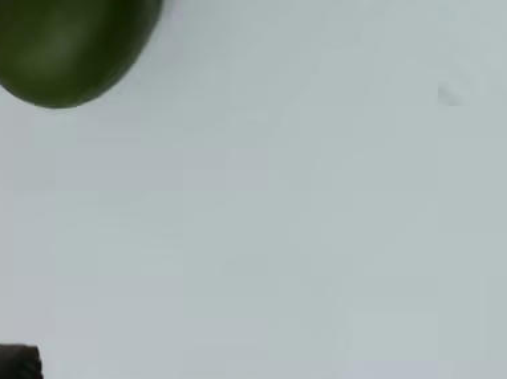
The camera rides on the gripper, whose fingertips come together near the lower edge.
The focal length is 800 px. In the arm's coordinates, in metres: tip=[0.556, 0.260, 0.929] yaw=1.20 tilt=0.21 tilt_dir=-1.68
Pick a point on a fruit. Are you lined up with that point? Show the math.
Fruit: pixel (69, 4)
Where the gripper would land: (389, 25)
Offset right in the picture ~ -0.089 m
Offset up in the picture ~ 0.023 m
Picture right, in the arm's axes = (cos(yaw), sin(yaw)) = (cos(1.20), sin(1.20)) = (0.362, 0.932)
Picture up, in the arm's axes = (-sin(yaw), cos(yaw)) = (-0.932, 0.362)
Move = offset right * picture right + offset up * picture up = -0.089 * (0.362, 0.932) + 0.023 * (-0.932, 0.362) = (-0.054, -0.075) m
Goal = tip + move = (0.556, 0.260) + (-0.054, -0.075) = (0.502, 0.185) m
Length of the move = sqrt((-0.054)**2 + (-0.075)**2) = 0.092 m
Lined up (within 0.02 m)? 0.092 >= 0.02, so no
